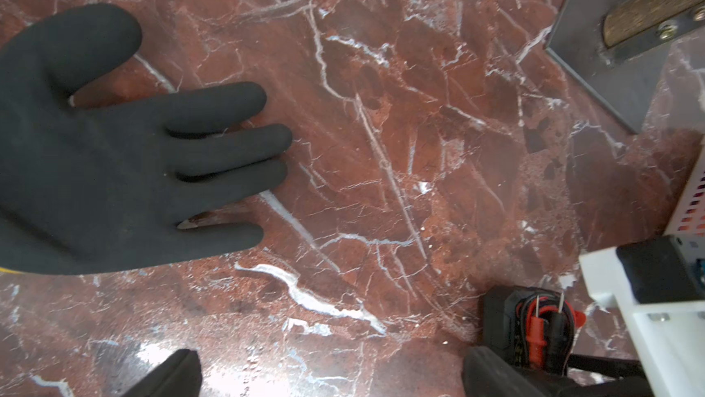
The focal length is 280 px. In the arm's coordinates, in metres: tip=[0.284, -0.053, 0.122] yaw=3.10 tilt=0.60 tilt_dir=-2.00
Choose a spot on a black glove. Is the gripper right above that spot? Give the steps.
Black glove: pixel (67, 154)
Where the gripper would land: (292, 291)
Gap right in the picture ≈ -0.123 m
Gap up in the picture ≈ 0.080 m
Picture right, in the arm's axes = (cos(yaw), sin(yaw)) = (cos(3.10), sin(3.10)) = (-0.999, 0.042)
Picture up, in the arm's axes = (-sin(yaw), cos(yaw)) = (-0.042, -0.999)
Move = gap right · picture right + gap up · picture up = -0.123 · (-0.999, 0.042) + 0.080 · (-0.042, -0.999) = (0.120, -0.085) m
Target = tip + move = (0.284, -0.053) + (0.120, -0.085) = (0.404, -0.138) m
Length of the move = √(0.120² + (-0.085)²) = 0.147 m
Lined up (within 0.02 m)? 0.147 ≥ 0.02, so no
